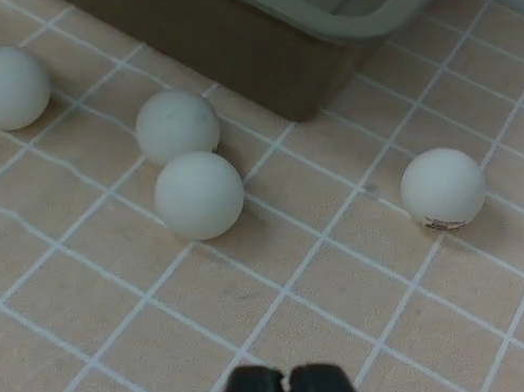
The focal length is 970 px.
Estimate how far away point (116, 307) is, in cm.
41.4
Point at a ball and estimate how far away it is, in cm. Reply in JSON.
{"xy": [198, 191], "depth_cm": 42.1}
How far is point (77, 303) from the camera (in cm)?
41.2
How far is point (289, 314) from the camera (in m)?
0.427
